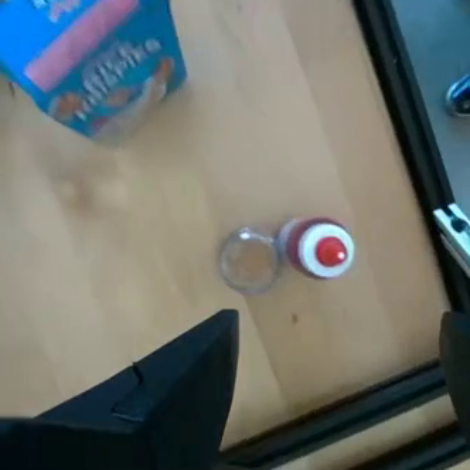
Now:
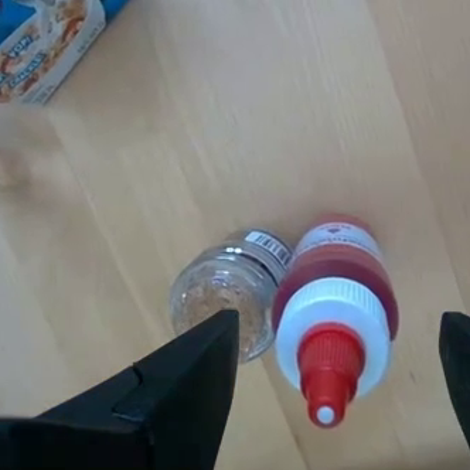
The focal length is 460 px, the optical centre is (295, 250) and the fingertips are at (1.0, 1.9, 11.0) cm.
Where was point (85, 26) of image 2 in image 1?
[153, 103]
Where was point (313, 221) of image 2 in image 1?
[284, 219]
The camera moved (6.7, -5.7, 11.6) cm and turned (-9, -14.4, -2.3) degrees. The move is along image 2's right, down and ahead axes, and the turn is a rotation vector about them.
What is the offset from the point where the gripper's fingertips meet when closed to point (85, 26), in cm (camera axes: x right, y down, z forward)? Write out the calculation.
Match in image 1: (153, 103)
Lens distortion: small
With the camera's turn undone = (153, 103) rotated by (9, 14.4, 2.3) degrees = (275, 23)
Shift in x = 275 - 85 = 190 px
Pixels from centre = 275 - 295 = -20 px
Depth = (focal length · move right - pixels from centre · move ahead) / shift = (460 · 6.7 - (-20) · 11.6) / 190 = (3082 - (-232)) / 190 = 3314 / 190 = 17.4 cm
Right of the camera ≈ -8.1 cm
Down from the camera ≈ -8.6 cm
Offset = (right, down, depth) - fingertips = (-8.1, -8.6, 17.4) - (1.0, 1.9, 11.0) = (-9.1, -10.5, 6.4) cm
Would the fingertips close on that exact spot? no
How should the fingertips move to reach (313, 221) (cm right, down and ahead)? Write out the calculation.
Match in image 1: (284, 219)
Lens distortion: small
With the camera's turn undone = (284, 219) rotated by (9, 14.4, 2.3) degrees = (406, 145)
Shift in x = 406 - 313 = 93 px
Pixels from centre = 406 - 295 = 111 px
Depth = (focal length · move right - pixels from centre · move ahead) / shift = (460 · 6.7 - 111 · 11.6) / 93 = (3082 - 1287.6) / 93 = 1794.4 / 93 = 19.3 cm
Right of the camera = (x - centre x) · depth / focal length = (313 - 295) · 19.3 / 460 = 0.8 cm
Down from the camera = (y - centre y) · depth / focal length = (221 - 250) · 19.3 / 460 = -1.2 cm
Offset = (right, down, depth) - fingertips = (0.8, -1.2, 19.3) - (1.0, 1.9, 11.0) = (-0.2, -3.1, 8.3) cm
Would the fingertips close on that exact spot? no
